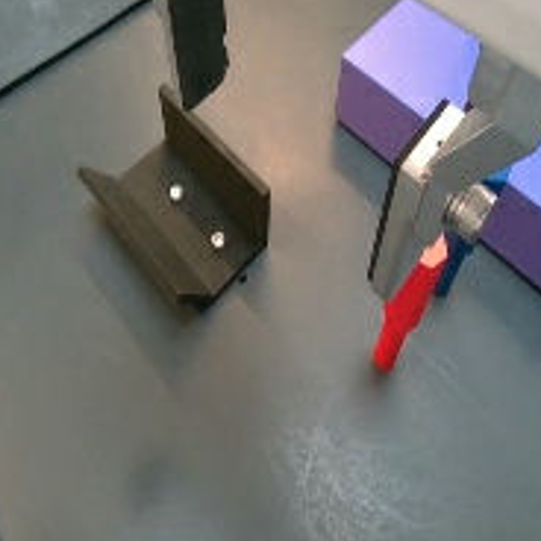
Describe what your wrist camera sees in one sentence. A black angled bracket with two shiny screws sits on a grey surface, with gripper fingers at the edges, a red-tipped object beside one finger and purple-blue blocks behind.
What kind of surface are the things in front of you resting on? They are on a smooth, dark grey surface with some scuff marks.
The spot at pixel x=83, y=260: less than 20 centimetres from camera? no
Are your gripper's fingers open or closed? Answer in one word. Open
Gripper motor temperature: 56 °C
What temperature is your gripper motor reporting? 56 °C
